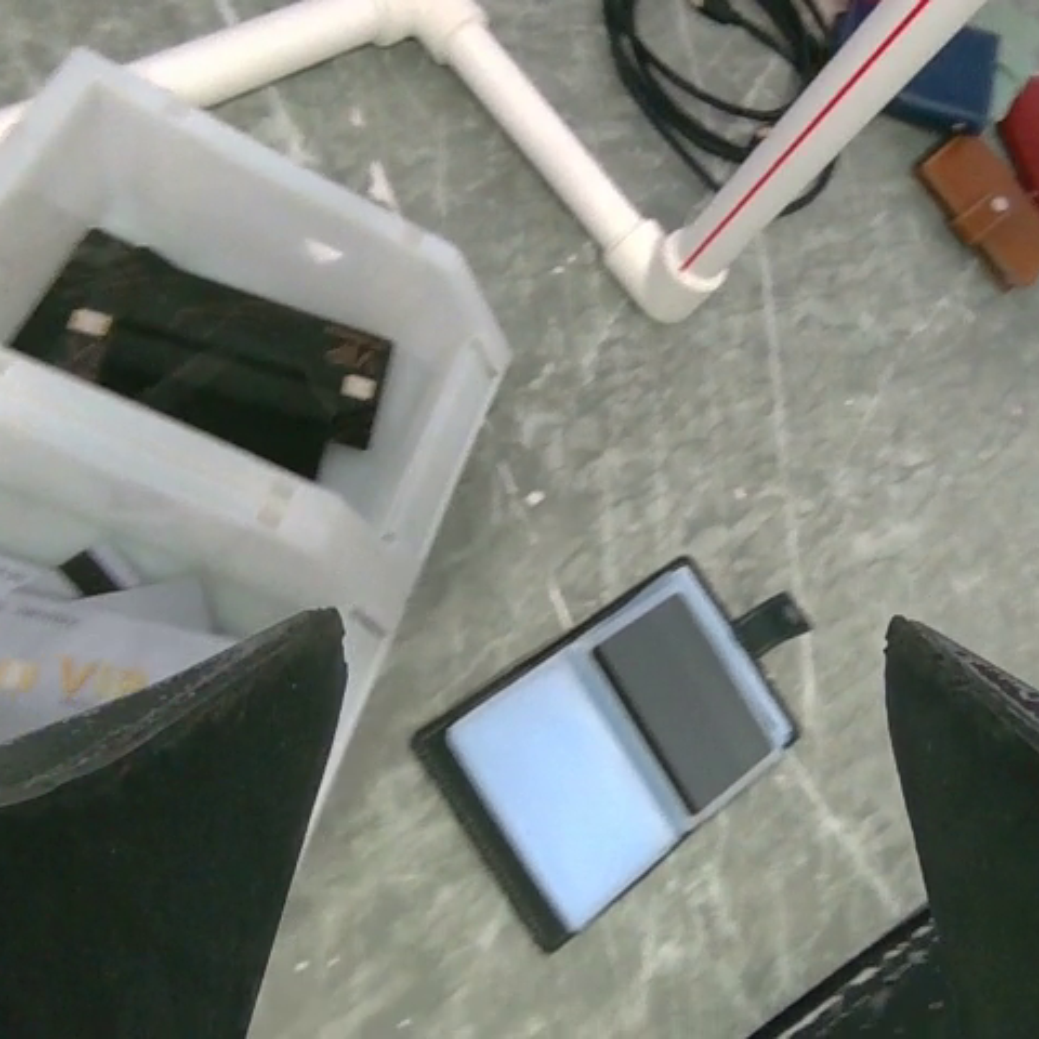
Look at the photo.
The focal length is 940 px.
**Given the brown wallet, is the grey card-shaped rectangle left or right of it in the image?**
left

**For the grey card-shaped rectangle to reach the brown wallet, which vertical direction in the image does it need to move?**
up

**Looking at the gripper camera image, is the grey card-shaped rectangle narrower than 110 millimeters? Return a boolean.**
True

